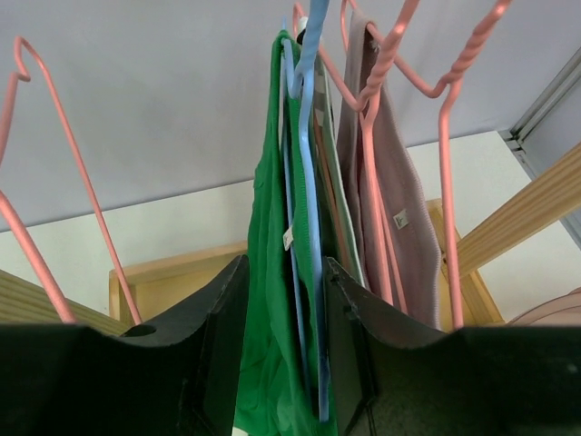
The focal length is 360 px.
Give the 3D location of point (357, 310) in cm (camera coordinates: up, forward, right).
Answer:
(-2.3, 9.0, 1.7)

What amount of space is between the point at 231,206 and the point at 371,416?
617 mm

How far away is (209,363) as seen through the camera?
76 millimetres

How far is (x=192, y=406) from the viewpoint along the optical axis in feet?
0.216

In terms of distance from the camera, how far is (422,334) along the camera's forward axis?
71 mm

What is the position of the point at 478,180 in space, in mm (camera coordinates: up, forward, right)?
(84, 716, 381)

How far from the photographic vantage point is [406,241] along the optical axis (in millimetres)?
252

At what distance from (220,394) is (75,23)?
0.428 m

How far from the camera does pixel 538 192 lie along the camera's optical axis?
378 millimetres

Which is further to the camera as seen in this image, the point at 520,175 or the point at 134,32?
the point at 520,175

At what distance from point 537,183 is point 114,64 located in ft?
1.640

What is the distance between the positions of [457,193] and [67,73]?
66.9cm

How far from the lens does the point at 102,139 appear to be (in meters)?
0.510

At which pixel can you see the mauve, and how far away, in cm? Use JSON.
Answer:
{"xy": [399, 219], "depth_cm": 25.9}

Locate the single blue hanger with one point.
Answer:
(305,137)

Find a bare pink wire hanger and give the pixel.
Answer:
[54,154]

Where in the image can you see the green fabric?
(288, 238)

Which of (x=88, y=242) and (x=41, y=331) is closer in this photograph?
(x=41, y=331)

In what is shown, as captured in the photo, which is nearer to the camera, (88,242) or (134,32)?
(134,32)

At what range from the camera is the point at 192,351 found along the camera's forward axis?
6.3cm

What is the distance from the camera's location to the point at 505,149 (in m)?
0.756
